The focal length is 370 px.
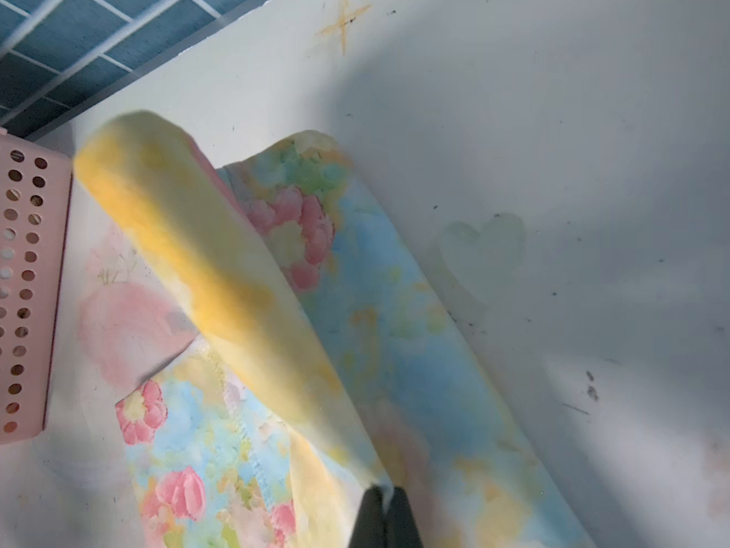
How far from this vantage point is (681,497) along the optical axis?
0.342 feet

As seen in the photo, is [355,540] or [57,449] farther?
[57,449]

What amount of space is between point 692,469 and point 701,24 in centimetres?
12.9

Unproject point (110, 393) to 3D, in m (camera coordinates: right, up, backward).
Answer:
(-0.192, -0.086, -0.286)

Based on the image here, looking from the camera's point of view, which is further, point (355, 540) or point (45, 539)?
point (45, 539)

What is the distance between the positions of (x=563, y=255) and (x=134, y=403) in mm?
258

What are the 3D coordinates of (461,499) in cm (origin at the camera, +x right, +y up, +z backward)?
(3.2, -7.0, -11.8)

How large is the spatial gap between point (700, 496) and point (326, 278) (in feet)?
0.456

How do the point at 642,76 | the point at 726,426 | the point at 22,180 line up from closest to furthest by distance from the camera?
the point at 726,426, the point at 642,76, the point at 22,180

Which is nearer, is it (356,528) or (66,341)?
(356,528)

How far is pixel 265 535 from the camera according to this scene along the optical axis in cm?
17.4

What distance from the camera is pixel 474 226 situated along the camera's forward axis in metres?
0.149

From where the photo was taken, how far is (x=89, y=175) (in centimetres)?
10.2

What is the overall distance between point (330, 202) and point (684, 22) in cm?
13.3

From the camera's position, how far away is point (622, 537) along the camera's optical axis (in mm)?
110

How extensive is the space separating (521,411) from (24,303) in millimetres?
395

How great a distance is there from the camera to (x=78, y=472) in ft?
0.987

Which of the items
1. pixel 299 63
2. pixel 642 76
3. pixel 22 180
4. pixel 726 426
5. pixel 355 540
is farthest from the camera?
pixel 22 180

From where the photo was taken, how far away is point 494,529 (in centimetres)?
11.1

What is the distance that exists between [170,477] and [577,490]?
214 millimetres

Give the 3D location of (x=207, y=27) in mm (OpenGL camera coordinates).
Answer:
(-120, 176, -300)

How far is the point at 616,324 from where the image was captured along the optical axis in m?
0.119

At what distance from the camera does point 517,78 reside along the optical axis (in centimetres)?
14.7
